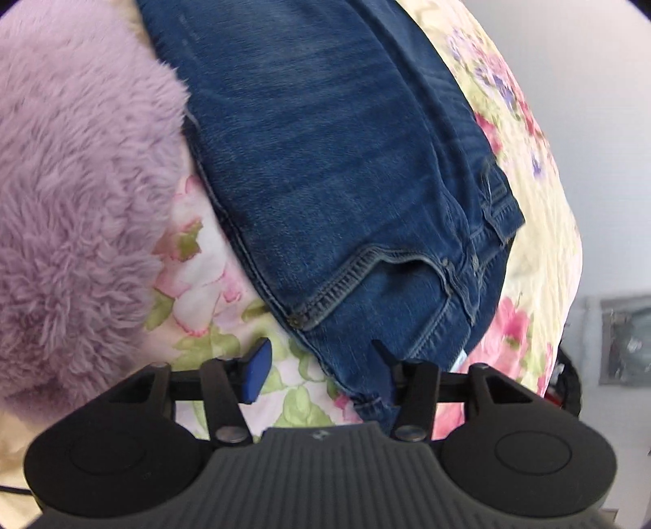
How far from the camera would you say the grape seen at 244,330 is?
Can't see any grape.

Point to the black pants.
Black pants not found.

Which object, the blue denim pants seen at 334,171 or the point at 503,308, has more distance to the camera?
The point at 503,308.

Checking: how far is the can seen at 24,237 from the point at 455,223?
Can not visible.

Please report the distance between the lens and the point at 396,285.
Approx. 202 mm.

